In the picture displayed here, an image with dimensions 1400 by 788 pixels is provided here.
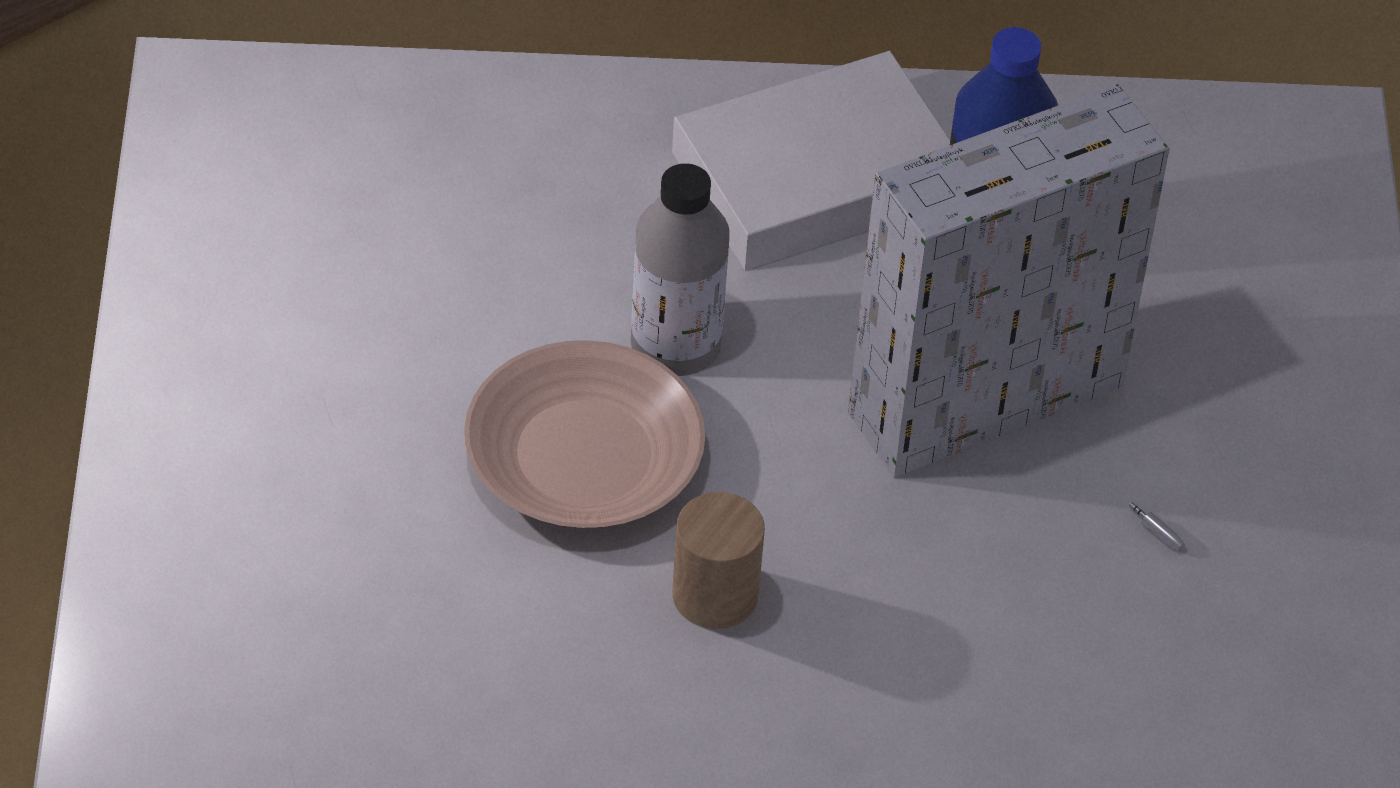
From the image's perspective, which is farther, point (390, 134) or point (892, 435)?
point (390, 134)

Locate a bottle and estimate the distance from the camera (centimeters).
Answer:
(680, 274), 251.8 centimeters

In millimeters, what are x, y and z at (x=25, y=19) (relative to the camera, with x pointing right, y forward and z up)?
(-607, 3732, 337)

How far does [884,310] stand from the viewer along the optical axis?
2.47 metres

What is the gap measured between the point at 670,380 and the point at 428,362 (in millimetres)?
154

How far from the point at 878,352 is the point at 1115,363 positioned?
6.67 inches

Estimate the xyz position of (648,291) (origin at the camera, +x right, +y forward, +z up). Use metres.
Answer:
(-0.032, 2.542, 0.063)

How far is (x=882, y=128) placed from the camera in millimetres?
2687

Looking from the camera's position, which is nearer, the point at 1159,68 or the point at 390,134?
the point at 390,134

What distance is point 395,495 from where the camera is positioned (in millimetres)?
2522

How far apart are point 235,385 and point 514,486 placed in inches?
7.63

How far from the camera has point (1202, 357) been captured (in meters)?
2.62

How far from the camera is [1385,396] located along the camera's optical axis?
8.557ft

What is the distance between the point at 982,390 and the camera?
99.38 inches

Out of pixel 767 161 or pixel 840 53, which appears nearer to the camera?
pixel 767 161

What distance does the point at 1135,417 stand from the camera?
8.490 feet

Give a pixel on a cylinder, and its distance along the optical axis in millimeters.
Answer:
[718, 560], 2418 millimeters

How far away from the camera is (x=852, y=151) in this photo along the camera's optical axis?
267.3 cm

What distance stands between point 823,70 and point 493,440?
395 mm
